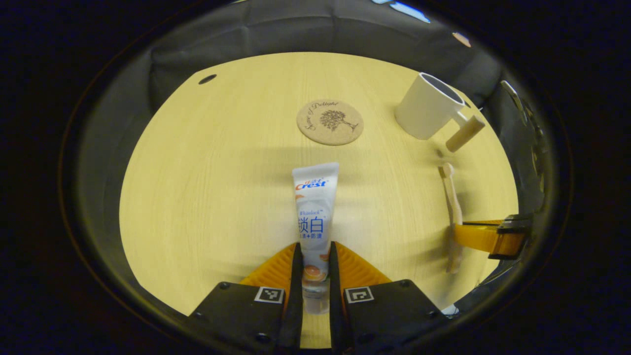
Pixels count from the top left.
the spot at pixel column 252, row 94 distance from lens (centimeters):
23.0
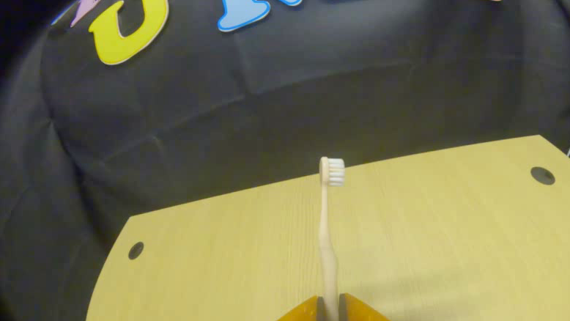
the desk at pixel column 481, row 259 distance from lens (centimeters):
19.9
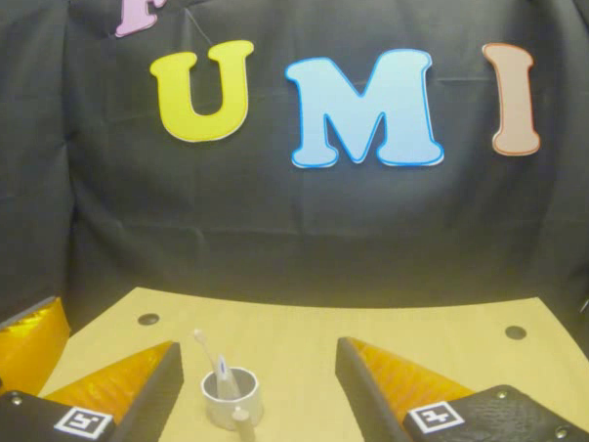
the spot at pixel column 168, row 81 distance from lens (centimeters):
65.3
